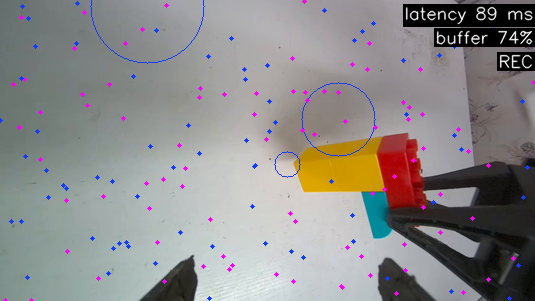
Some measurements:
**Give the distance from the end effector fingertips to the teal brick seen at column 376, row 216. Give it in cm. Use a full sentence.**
The gap between the jaw tips and the teal brick seen at column 376, row 216 is about 13 cm.

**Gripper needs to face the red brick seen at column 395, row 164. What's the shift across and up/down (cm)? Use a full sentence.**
Lining up the fingers on the red brick seen at column 395, row 164 means moving them 8 cm right and 0 cm up.

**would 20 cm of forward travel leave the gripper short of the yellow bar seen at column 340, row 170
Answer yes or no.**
no

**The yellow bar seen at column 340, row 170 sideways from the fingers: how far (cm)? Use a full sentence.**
The lateral shift required before the jaws line up with the yellow bar seen at column 340, row 170 is 5 cm right.

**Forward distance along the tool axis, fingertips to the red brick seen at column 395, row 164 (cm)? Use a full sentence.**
The approach depth from the fingertips to the red brick seen at column 395, row 164 is about 8 cm.

